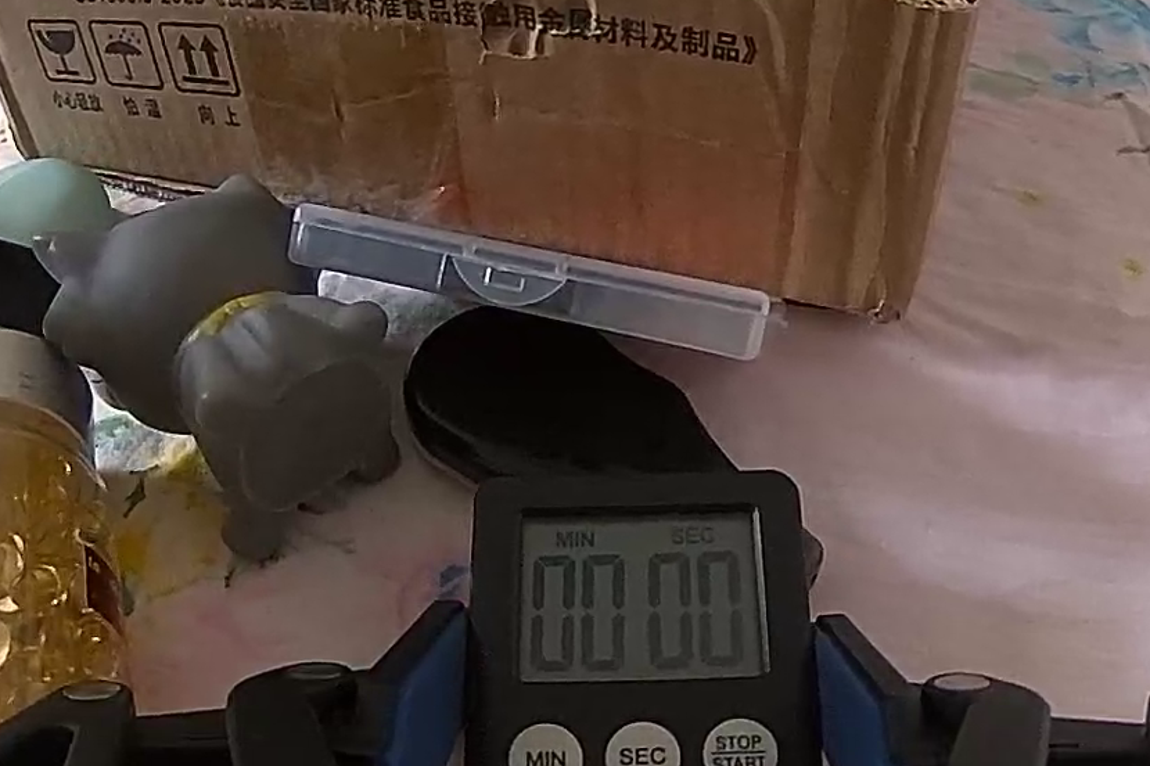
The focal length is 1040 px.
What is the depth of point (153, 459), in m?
0.191
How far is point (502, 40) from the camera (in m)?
0.189
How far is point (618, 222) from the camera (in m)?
0.211
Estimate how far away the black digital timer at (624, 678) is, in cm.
11.6
